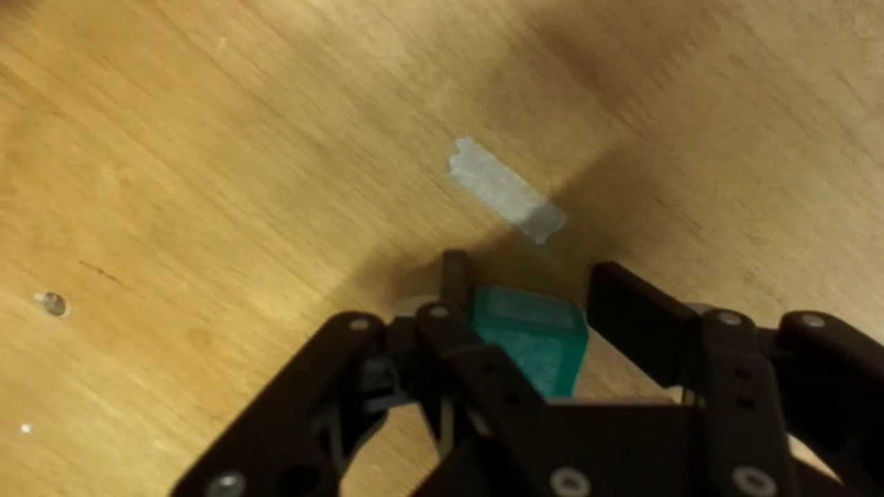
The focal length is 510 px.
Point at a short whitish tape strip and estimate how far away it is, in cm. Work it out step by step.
Position in the image: (477, 170)
Endpoints: (458, 154), (554, 232)
Apparent size = √((554 − 458)² + (232 − 154)²) = 124 px
True size ≈ 3.8 cm
Depth = focal length × true size / apparent size = 510 × 3.8 / 124 = 15.6 cm
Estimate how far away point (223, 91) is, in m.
0.155
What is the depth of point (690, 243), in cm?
15.5
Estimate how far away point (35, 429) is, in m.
0.210
